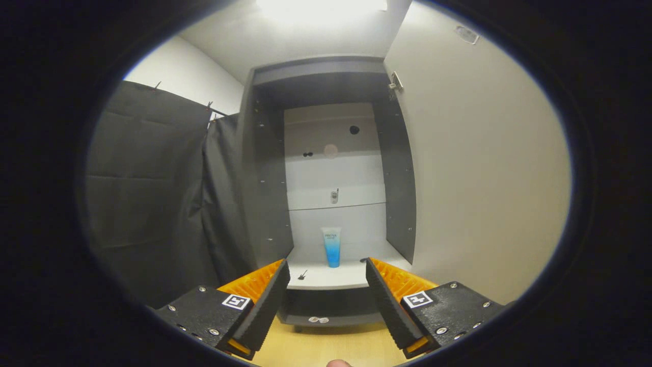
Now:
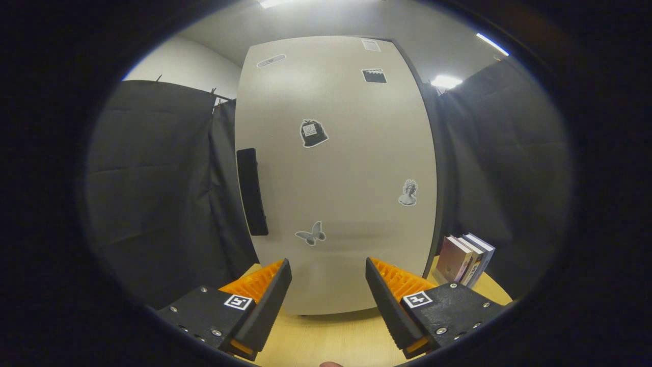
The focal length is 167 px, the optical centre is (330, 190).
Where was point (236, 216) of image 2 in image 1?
[228, 235]
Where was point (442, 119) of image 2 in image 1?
hidden
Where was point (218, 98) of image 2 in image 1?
[214, 112]
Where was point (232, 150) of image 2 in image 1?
[226, 167]
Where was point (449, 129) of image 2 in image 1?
hidden
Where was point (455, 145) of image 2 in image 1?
hidden
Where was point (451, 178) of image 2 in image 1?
hidden
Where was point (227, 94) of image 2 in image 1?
[223, 109]
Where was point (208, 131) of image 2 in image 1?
[202, 146]
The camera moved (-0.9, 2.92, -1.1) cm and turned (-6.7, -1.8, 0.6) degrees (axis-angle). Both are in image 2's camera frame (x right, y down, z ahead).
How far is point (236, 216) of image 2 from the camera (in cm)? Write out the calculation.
In image 1: (228, 235)
Lens distortion: too large to triangulate
Depth ≈ 87.6 cm
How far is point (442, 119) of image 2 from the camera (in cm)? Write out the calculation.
In image 1: hidden, so can't triangulate
Depth ≈ 76.7 cm
